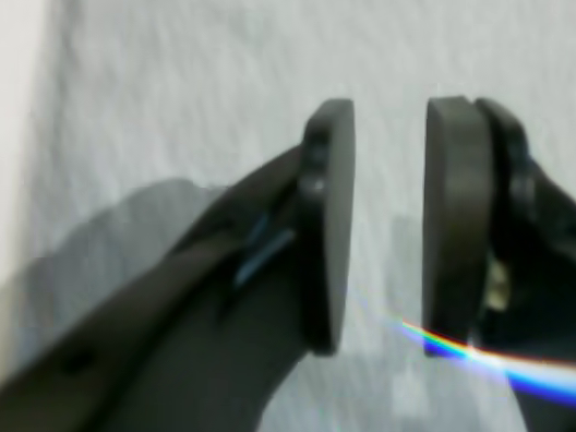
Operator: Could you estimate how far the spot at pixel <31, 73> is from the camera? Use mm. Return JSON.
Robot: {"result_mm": 180}
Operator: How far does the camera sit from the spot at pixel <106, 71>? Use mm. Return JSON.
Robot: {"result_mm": 181}
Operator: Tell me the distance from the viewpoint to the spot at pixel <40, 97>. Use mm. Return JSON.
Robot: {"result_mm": 178}
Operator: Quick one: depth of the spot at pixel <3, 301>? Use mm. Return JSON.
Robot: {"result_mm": 171}
